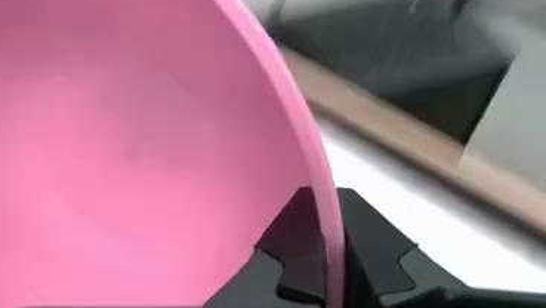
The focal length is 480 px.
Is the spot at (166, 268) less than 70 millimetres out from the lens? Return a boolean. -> False
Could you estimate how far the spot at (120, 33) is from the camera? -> 119 millimetres.
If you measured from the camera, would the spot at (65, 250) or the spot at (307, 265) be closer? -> The spot at (307, 265).
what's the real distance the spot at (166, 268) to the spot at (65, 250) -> 31 millimetres.
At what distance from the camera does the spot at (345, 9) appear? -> 878 millimetres.
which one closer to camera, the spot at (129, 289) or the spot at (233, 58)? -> The spot at (233, 58).
